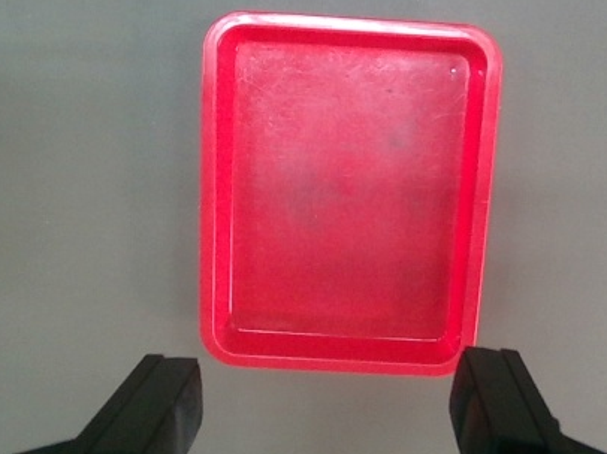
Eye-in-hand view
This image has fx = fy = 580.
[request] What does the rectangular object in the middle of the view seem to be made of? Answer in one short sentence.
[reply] It seems to be made of shiny plastic.
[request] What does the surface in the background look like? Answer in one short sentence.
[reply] It is a plain, smooth grey surface.
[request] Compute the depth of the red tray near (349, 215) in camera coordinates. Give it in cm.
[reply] Approx. 56.3 centimetres.
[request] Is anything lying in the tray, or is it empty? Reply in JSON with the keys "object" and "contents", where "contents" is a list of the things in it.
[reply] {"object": "tray", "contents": []}
